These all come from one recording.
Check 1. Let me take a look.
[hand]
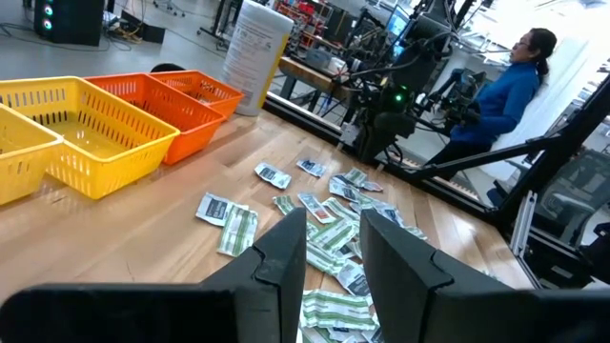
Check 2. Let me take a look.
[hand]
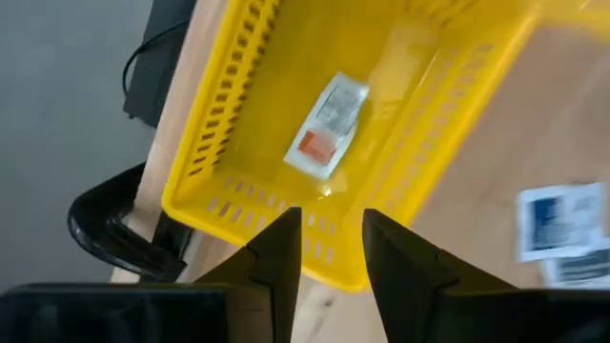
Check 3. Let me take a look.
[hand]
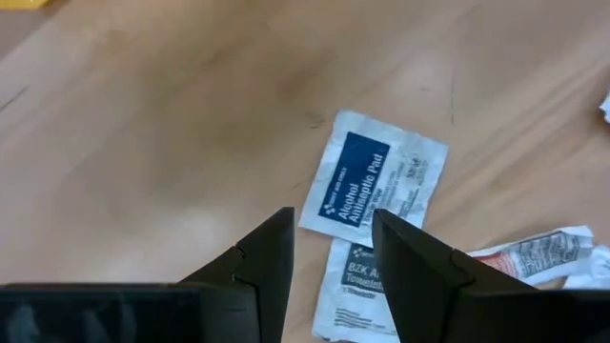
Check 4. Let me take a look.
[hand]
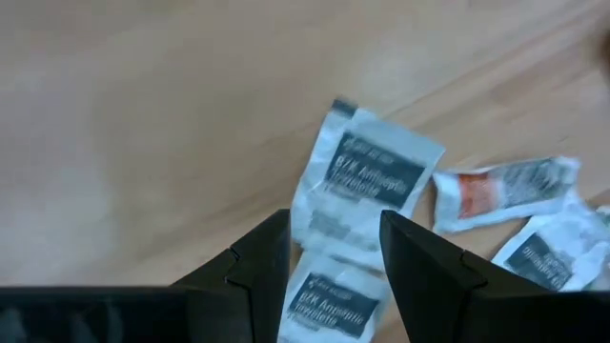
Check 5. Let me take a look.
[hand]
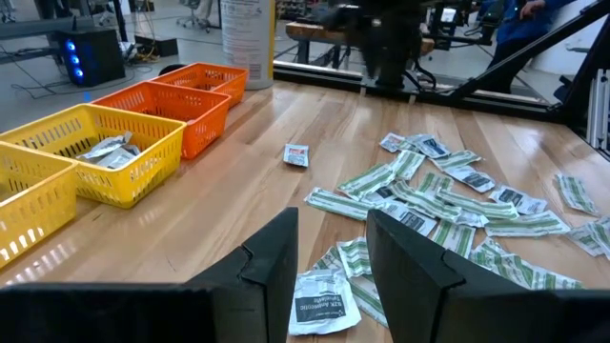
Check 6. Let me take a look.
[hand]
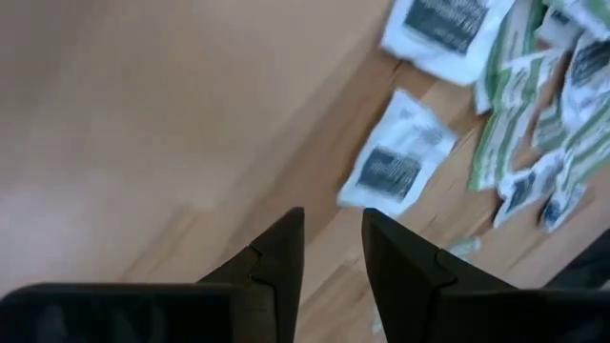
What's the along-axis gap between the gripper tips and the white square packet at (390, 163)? ~5.0cm
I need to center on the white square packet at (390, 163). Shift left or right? right
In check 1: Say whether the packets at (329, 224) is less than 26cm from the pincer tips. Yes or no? no
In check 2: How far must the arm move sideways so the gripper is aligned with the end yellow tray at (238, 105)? 5.0cm to the left
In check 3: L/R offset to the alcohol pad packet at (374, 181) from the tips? 1.8cm to the right
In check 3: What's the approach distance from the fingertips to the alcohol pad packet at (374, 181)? ~2.6cm
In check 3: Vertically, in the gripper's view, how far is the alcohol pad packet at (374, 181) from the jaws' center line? 0.8cm up
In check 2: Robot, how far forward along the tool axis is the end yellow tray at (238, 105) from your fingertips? ~8.7cm
